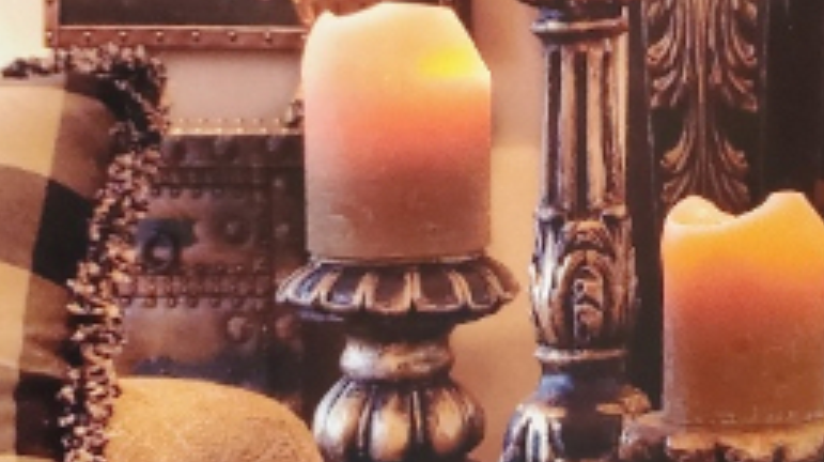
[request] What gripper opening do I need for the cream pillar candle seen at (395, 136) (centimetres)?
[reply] 7 cm
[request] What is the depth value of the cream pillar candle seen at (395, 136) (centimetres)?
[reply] 126 cm
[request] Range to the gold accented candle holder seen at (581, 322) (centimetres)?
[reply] 141 cm
